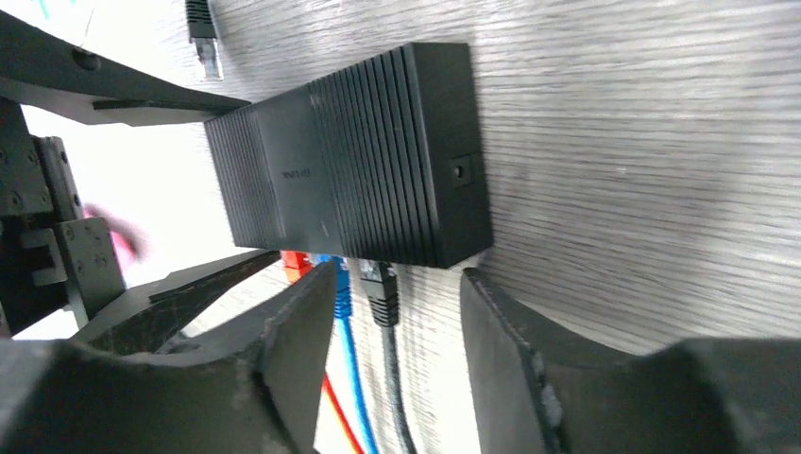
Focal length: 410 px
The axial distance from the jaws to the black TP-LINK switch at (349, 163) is 1.0 in.
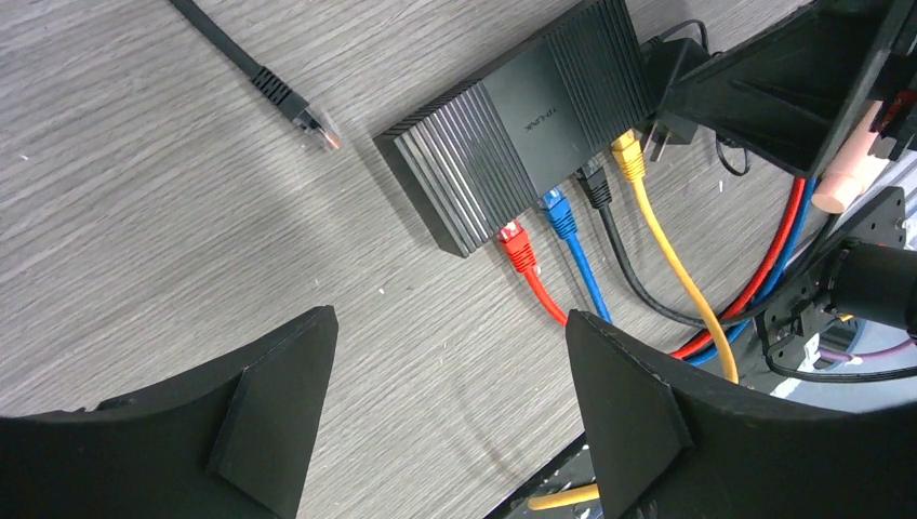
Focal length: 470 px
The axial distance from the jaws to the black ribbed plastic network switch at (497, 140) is 3.9 in.
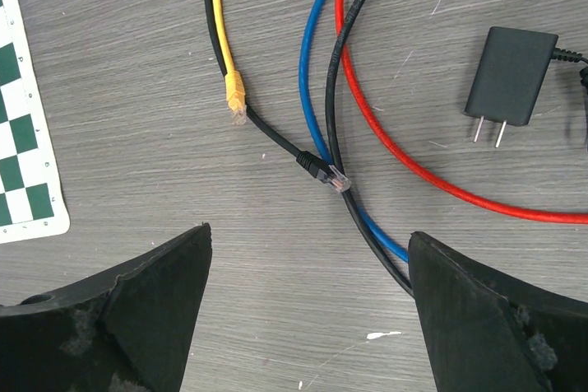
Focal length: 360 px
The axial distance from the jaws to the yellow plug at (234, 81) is 6.0 in.
